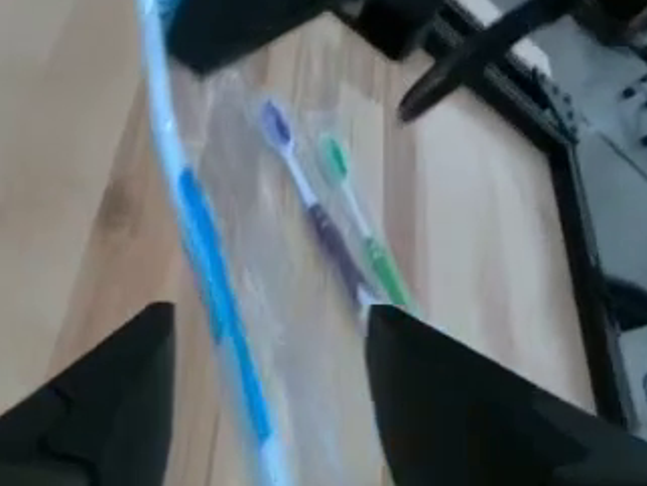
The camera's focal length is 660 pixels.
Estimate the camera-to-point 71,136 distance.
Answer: about 10.5 in
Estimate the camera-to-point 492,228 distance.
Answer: about 20.3 in
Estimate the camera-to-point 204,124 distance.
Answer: about 13.0 in
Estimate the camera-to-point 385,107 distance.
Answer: about 18.6 in
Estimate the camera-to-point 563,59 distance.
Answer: about 156.7 in
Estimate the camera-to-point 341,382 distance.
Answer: about 13.0 in
